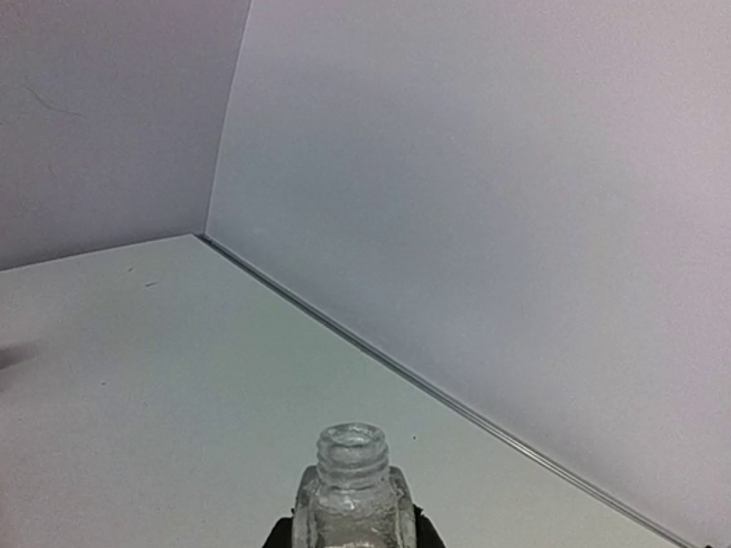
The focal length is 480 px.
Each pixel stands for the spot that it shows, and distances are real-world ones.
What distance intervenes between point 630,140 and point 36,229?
91.9 centimetres

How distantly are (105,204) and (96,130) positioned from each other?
5.67 inches

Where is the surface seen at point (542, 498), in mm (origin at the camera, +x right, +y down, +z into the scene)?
(226, 284, 533)

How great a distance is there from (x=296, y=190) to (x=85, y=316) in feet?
1.387

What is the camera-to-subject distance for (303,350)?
701 mm

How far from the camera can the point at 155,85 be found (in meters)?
0.772

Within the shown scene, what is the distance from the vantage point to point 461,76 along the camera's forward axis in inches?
24.75

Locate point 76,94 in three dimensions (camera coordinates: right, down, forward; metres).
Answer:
(-0.476, -0.302, 0.655)

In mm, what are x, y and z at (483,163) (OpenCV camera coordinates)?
(163, -152, 635)

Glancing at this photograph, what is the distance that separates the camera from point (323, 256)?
82.9 centimetres

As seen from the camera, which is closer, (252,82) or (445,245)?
(445,245)

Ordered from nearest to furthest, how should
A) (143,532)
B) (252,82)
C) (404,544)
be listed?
(404,544) → (143,532) → (252,82)

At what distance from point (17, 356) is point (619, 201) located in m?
0.789

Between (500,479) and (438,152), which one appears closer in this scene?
(500,479)

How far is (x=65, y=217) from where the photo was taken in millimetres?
735

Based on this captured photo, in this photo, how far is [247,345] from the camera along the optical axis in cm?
67.6

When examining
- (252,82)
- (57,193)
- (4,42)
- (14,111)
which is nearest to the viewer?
(4,42)

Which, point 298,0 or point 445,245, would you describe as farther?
point 298,0

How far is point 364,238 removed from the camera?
2.536 ft

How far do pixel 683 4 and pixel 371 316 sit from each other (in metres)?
0.660

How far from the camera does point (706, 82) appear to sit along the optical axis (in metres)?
0.441

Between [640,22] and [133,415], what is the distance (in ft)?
2.532

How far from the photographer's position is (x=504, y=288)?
64.8 centimetres
